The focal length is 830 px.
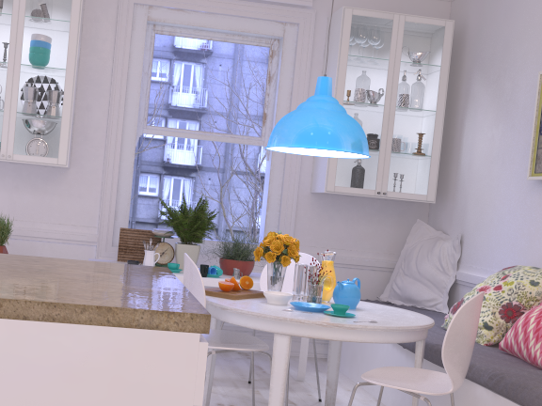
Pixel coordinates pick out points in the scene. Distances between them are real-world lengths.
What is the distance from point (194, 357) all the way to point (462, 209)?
4361 millimetres

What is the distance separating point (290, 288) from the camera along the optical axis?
502 centimetres

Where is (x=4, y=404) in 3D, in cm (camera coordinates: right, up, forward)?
(-59, -45, 179)

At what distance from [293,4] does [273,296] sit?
9.49 ft

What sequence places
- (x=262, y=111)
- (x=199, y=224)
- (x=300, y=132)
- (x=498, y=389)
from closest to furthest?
(x=498, y=389) → (x=300, y=132) → (x=199, y=224) → (x=262, y=111)

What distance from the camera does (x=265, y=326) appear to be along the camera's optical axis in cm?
366

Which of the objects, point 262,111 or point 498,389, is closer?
point 498,389

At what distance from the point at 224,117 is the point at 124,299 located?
4434mm

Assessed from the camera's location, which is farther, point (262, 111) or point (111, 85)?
point (262, 111)

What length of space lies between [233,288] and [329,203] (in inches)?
89.4

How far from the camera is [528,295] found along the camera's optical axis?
175 inches

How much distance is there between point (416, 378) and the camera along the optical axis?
3.58m

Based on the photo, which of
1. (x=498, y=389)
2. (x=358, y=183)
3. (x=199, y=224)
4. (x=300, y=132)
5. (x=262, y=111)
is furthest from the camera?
(x=262, y=111)

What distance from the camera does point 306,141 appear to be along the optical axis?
14.0 feet

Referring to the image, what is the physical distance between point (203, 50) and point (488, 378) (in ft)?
11.6

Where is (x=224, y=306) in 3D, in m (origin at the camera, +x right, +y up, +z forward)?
(-0.21, -0.47, 3.79)

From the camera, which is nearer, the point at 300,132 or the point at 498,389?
the point at 498,389

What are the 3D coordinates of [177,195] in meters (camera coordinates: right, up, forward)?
(-1.07, 0.09, 9.46)

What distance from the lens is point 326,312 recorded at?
386 cm

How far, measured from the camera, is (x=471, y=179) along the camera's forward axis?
5863 millimetres

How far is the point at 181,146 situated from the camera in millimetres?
9462

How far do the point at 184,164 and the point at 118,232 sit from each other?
346 centimetres

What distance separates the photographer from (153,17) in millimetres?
6104
